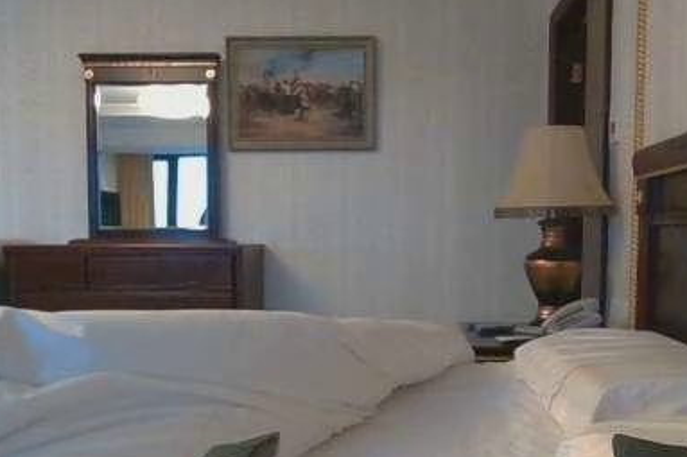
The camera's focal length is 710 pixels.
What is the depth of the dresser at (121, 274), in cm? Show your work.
True size: about 120.1 cm
Edges: (8, 276), (263, 273)
Size in the image = sqrt((263 - 8)^2 + (276 - 273)^2) = 255 px
Distance from the camera = focal length * true size / size in the image = 710 * 120.1 / 255 = 334.4 cm
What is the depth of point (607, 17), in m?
2.607
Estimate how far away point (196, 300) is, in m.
3.351
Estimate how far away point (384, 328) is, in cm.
143.7
